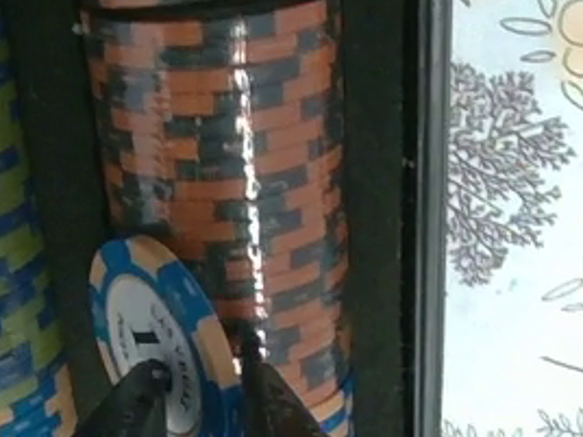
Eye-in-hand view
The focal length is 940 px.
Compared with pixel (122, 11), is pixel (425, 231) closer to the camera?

Nope.

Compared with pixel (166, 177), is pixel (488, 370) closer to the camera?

Nope.

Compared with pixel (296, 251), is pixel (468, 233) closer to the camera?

Nope.

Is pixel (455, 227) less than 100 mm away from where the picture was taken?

Nope.

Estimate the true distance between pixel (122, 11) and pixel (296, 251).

44 mm.

